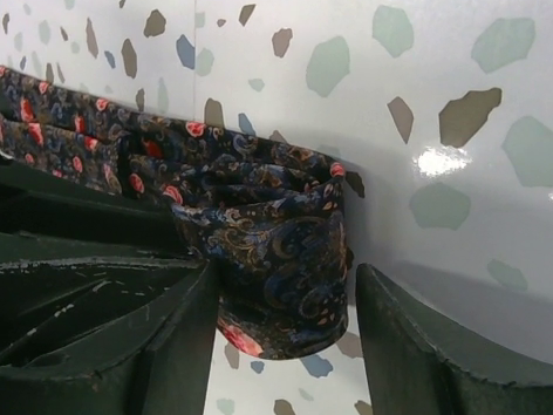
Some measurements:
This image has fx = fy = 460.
[request] Tell me by how much the point at (96,52) is farther from the camera than the point at (233,66). No need to be exact.
[reply] 0.08 meters
[request] Tell me by how much the point at (329,195) is farther from the camera than the point at (441,401). No need to be exact.
[reply] 0.08 meters
[request] Tell me by how much the point at (182,209) is farther from the camera than the point at (547,163). No need to be exact.
[reply] 0.04 meters
